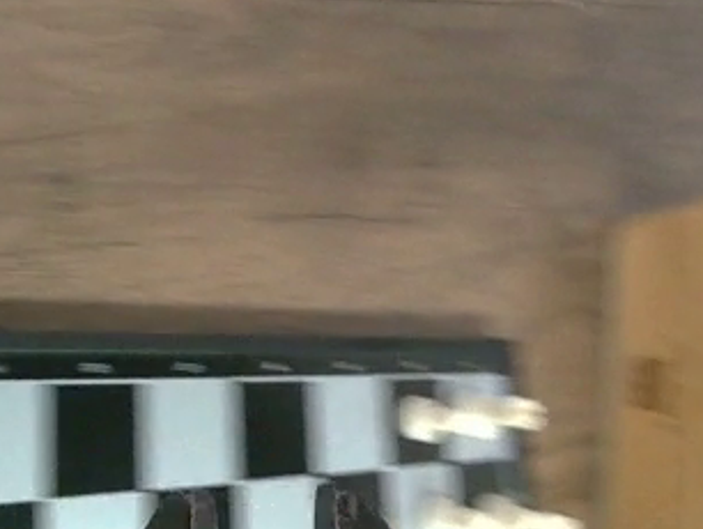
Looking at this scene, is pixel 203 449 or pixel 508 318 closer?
pixel 203 449

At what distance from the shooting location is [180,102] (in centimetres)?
31.4

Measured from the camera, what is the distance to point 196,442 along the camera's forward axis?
28.0cm

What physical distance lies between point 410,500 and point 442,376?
0.160 ft

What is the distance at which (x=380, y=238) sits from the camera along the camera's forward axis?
0.366 metres

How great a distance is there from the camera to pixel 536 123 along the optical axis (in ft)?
1.462

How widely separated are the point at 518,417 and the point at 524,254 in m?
0.104

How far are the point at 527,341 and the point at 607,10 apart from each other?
0.675 feet

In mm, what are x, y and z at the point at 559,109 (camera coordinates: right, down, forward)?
(103, -78, 459)

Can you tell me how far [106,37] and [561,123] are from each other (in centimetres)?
24.6

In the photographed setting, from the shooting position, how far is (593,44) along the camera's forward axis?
488 mm

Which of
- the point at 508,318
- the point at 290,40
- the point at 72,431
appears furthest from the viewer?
the point at 508,318

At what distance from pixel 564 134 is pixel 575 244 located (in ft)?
0.184

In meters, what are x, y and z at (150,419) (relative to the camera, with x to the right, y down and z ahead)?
(-0.061, 0.047, 0.271)

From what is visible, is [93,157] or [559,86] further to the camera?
[559,86]

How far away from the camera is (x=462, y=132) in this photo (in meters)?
0.410

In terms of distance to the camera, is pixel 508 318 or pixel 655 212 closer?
pixel 508 318

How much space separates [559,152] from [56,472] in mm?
298

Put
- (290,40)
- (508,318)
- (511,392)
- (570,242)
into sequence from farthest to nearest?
(570,242) > (508,318) > (511,392) > (290,40)

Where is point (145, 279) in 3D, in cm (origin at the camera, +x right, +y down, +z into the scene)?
(-6.8, 0.5, 29.5)

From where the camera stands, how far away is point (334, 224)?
352 millimetres

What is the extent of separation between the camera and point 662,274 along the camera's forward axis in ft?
1.451

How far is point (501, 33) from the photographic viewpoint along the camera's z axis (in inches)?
17.34
